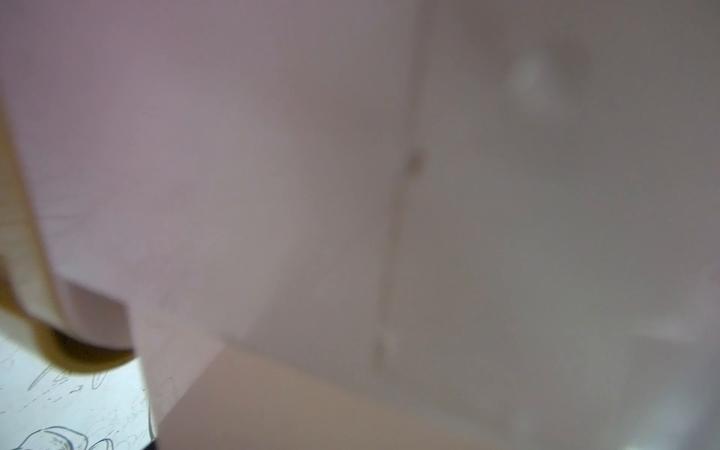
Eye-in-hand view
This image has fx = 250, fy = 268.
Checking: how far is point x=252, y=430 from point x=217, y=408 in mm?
27 millimetres
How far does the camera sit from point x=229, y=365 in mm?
66 millimetres
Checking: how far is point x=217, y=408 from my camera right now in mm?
68 millimetres
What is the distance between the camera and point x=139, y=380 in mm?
169 millimetres
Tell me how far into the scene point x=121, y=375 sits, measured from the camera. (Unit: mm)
156 millimetres
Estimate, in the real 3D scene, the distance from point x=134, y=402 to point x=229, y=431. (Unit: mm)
166 millimetres
